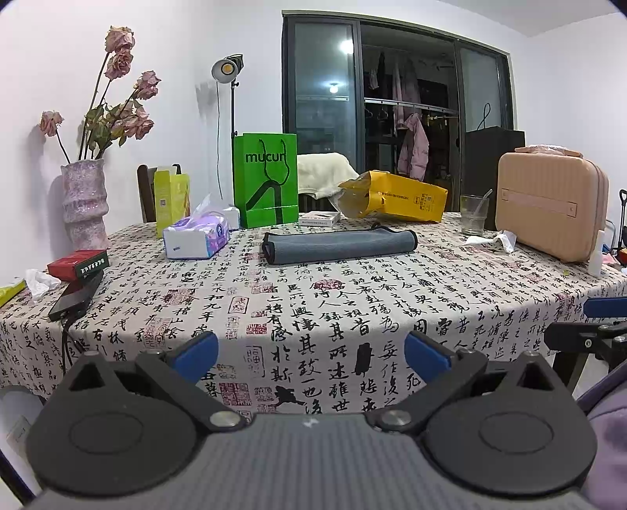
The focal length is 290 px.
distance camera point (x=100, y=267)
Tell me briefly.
In camera coordinates, point (x=100, y=267) has a depth of 47.7 centimeters.
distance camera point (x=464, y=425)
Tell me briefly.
In camera coordinates, point (x=464, y=425) has a depth of 5.1 centimeters.
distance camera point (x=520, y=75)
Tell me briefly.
In camera coordinates, point (x=520, y=75) has a depth of 204.4 centimeters.
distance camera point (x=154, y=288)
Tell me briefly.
In camera coordinates, point (x=154, y=288) has a depth of 40.3 centimeters.
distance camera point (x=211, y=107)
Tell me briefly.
In camera coordinates, point (x=211, y=107) has a depth of 182.5 centimeters.
